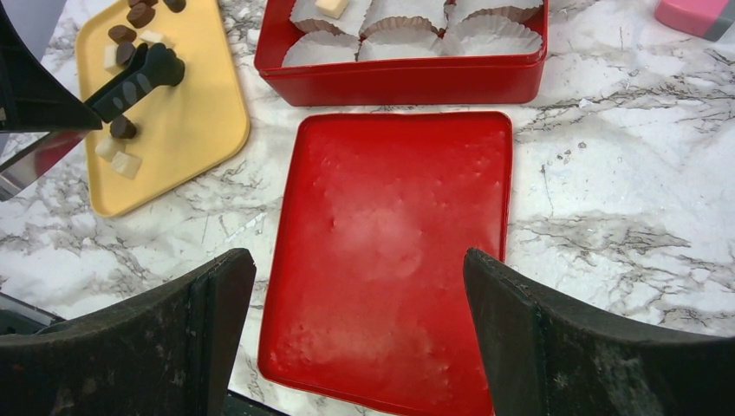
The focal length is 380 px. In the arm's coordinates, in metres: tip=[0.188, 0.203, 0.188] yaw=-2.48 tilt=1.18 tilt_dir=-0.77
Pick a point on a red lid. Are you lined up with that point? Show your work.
Red lid: at (390, 251)
Where the gripper would land if lowered vertically: (431, 290)
Error right in the picture: about -0.033 m
Error up in the picture: about 0.034 m
Picture right, in the arm's axes = (cos(yaw), sin(yaw)) = (cos(-2.48), sin(-2.48)) = (-0.789, -0.614)
Picture up, in the arm's axes = (-sin(yaw), cos(yaw)) = (0.614, -0.789)
Move = error right * picture right + error up * picture up = -0.033 * (-0.789, -0.614) + 0.034 * (0.614, -0.789) = (0.047, -0.007) m
Goal = tip + move = (0.188, 0.203) + (0.047, -0.007) = (0.235, 0.196) m
Length of the move = sqrt(0.047^2 + (-0.007)^2) = 0.048 m
Lined up (within 0.02 m)? 0.048 >= 0.02, so no
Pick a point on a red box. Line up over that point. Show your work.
Red box: at (407, 82)
Where the gripper would land if lowered vertically: (431, 290)
Error right in the picture: about -0.003 m
Error up in the picture: about 0.168 m
Picture right, in the arm's axes = (cos(yaw), sin(yaw)) = (cos(-2.48), sin(-2.48)) = (-0.789, -0.614)
Picture up, in the arm's axes = (-sin(yaw), cos(yaw)) = (0.614, -0.789)
Move = error right * picture right + error up * picture up = -0.003 * (-0.789, -0.614) + 0.168 * (0.614, -0.789) = (0.106, -0.131) m
Goal = tip + move = (0.188, 0.203) + (0.106, -0.131) = (0.294, 0.072) m
Length of the move = sqrt(0.106^2 + (-0.131)^2) = 0.169 m
Lined up to begin with (within 0.02 m)? 0.169 >= 0.02, so no
